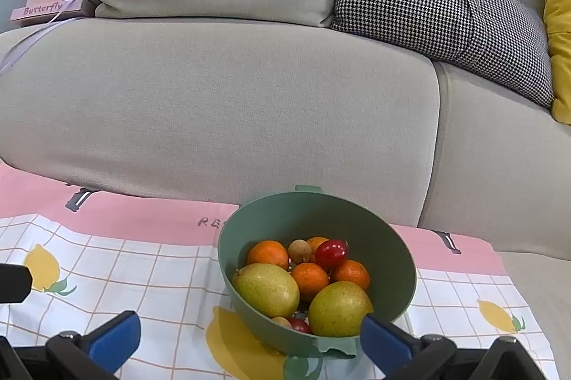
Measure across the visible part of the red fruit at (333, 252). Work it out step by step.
Physical size: about 3.9 cm
Opposite edges: (315, 261), (347, 246)
Size in the image = sqrt((347 - 315)^2 + (261 - 246)^2) = 35 px
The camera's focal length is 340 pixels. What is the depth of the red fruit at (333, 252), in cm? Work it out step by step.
Depth = focal length * physical size / size in the image = 340 * 3.9 / 35 = 37.9 cm
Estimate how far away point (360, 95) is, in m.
0.48
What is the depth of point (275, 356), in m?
0.32
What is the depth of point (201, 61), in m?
0.47
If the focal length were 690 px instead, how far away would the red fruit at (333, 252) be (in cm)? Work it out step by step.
Depth = focal length * physical size / size in the image = 690 * 3.9 / 35 = 76.9 cm
